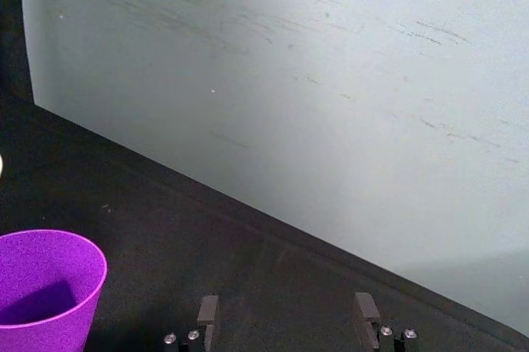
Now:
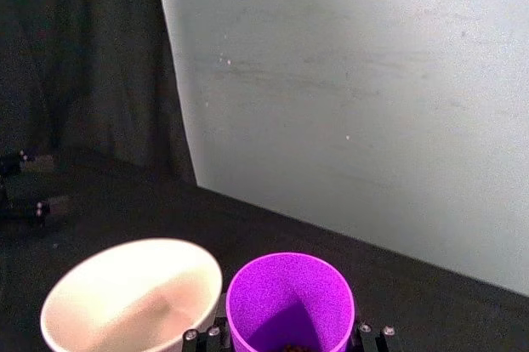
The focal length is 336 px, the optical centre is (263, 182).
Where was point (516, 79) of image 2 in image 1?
[359, 68]
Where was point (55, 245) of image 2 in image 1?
out of view
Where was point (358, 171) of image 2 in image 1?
[217, 127]
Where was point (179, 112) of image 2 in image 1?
[18, 15]
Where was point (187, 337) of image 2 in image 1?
out of view
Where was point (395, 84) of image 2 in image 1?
[264, 47]
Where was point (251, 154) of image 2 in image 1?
[108, 89]
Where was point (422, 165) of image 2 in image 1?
[275, 131]
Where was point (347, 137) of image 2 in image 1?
[212, 90]
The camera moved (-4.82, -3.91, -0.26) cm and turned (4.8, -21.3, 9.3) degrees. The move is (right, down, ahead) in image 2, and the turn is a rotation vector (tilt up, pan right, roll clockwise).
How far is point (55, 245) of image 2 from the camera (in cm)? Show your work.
Same point in image 1: out of view, so can't triangulate
Depth by eye ≈ 45.7 cm
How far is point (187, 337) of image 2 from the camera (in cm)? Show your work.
Same point in image 1: out of view, so can't triangulate
Depth by eye ≈ 13.1 cm
